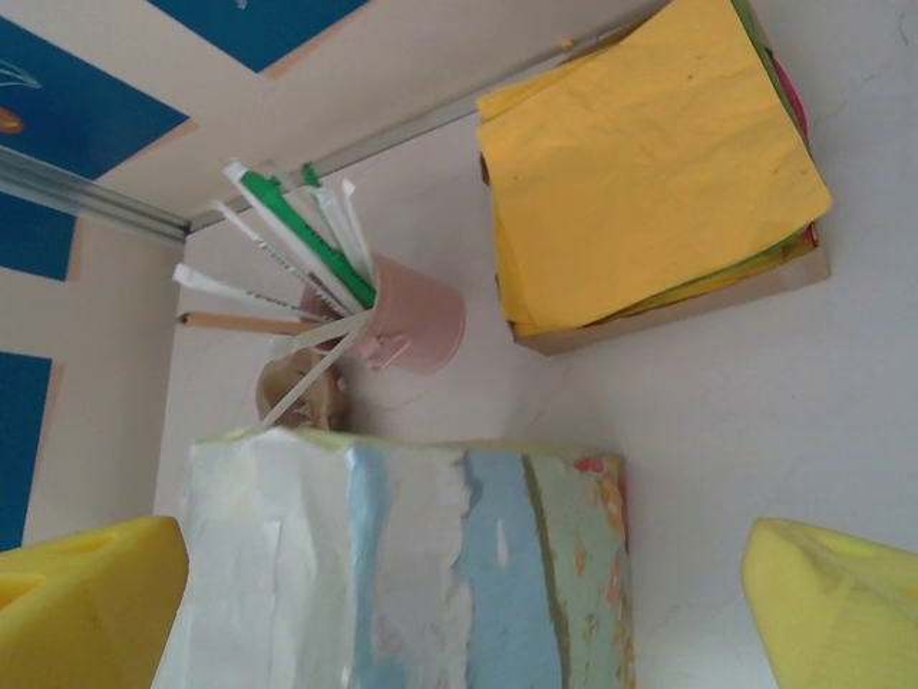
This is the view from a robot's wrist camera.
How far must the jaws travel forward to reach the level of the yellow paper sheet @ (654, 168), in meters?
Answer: Roughly 0.330 m
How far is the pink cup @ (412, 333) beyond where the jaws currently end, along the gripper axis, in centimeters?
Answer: Roughly 34.9 cm
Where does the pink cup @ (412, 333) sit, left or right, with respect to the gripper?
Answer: Left
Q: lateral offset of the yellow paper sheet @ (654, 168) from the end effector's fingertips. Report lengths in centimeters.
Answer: Right by 13.1 cm
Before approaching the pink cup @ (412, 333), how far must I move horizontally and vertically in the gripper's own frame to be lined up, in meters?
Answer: Left by 0.041 m, down by 0.129 m
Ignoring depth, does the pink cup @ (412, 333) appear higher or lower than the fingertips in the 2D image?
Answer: Higher
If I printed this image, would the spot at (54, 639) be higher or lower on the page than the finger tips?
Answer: Lower
